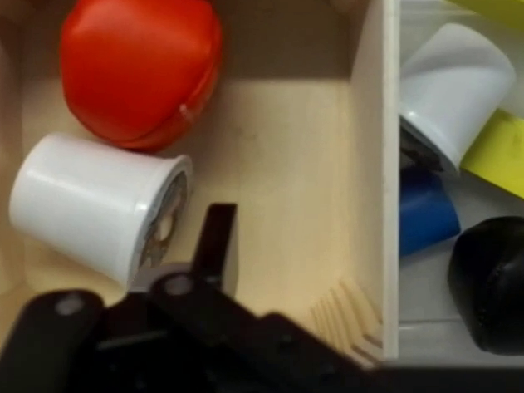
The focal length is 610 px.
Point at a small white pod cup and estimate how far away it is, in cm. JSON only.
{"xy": [97, 194], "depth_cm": 17.8}
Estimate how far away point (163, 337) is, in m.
0.11
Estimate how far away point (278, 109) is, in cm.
21.6
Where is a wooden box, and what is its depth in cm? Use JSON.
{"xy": [289, 143], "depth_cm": 21.7}
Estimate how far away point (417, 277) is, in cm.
27.9
